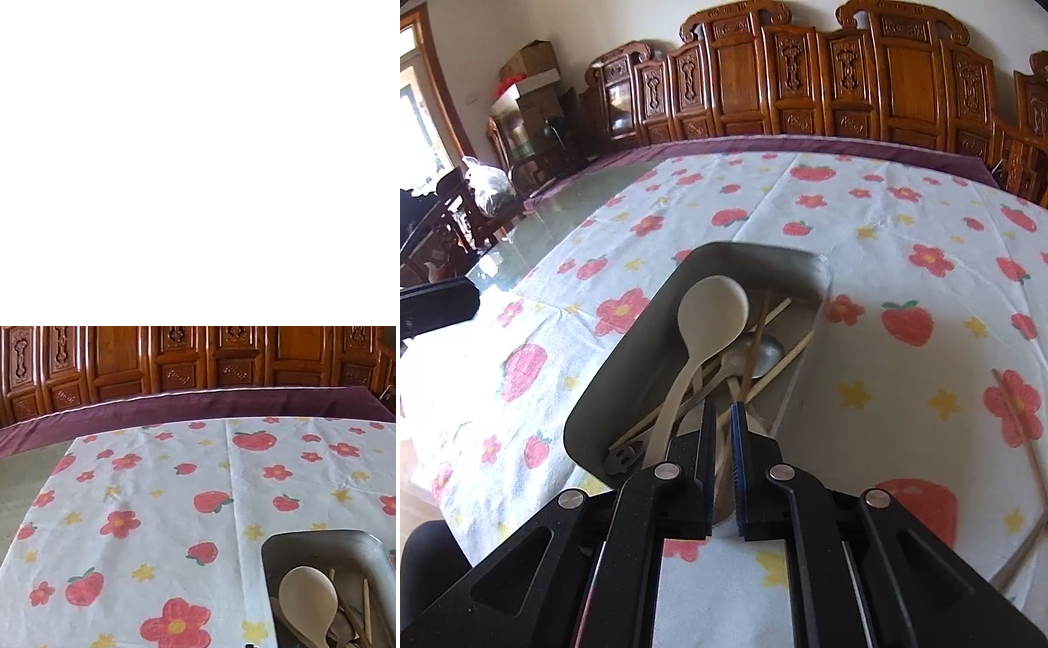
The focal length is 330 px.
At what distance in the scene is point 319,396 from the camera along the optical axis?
1.100 metres

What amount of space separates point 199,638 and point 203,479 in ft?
0.853

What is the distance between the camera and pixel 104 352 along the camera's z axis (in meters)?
1.243

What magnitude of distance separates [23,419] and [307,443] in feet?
4.244

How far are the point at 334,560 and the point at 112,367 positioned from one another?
1219mm

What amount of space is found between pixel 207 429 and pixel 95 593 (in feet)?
1.325

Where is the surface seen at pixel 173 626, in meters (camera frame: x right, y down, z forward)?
(-0.027, 0.129, 0.291)

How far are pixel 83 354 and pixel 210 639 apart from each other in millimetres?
1303

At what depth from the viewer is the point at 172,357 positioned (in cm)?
123.6

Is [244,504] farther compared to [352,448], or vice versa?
[352,448]

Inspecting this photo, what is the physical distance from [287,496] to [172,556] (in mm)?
181

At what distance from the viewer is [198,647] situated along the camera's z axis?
0.269m

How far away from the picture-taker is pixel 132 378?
1273 millimetres

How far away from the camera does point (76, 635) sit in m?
0.296

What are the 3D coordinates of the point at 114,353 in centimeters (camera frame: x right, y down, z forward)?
(-35.9, -55.3, 124.4)

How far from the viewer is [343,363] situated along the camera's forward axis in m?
1.180

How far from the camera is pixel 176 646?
273mm

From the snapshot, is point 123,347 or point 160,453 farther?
point 123,347

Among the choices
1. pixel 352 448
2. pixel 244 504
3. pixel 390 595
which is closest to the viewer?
pixel 390 595

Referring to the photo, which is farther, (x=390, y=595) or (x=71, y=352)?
(x=71, y=352)

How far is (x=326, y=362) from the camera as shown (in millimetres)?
1188

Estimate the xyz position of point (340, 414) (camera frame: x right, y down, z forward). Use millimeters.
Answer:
(432, -248, 961)

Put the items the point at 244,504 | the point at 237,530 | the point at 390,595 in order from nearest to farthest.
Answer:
the point at 390,595
the point at 237,530
the point at 244,504
